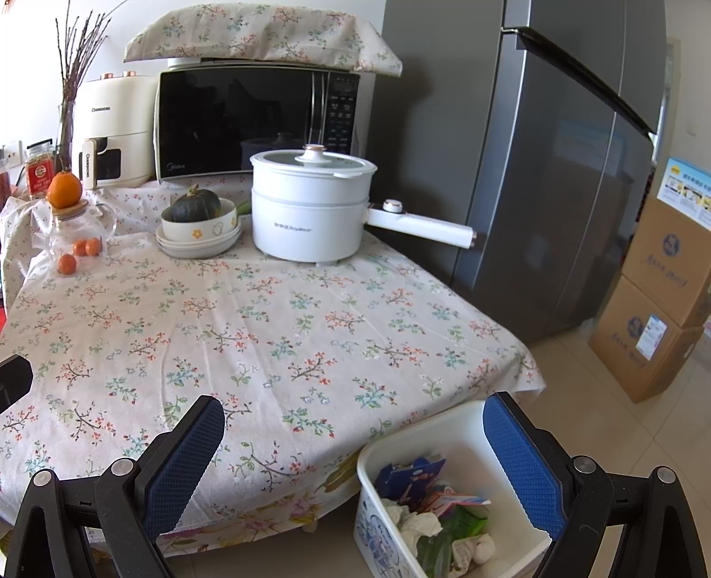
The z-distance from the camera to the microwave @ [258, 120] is 60.1 centimetres.
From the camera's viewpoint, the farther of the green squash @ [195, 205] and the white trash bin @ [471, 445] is the green squash.
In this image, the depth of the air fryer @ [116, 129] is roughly 51.6 centimetres.
